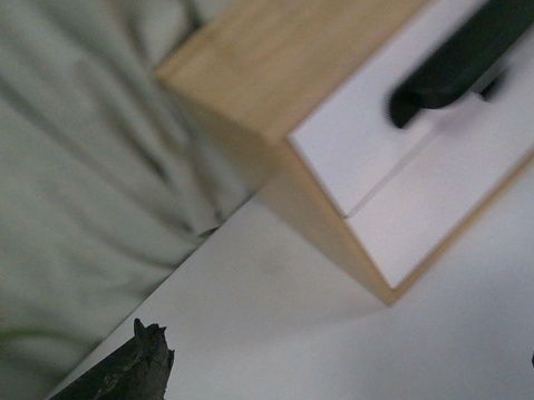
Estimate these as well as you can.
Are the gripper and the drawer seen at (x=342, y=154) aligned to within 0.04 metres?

yes

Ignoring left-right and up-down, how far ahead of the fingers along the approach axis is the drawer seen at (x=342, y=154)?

~8.3 inches

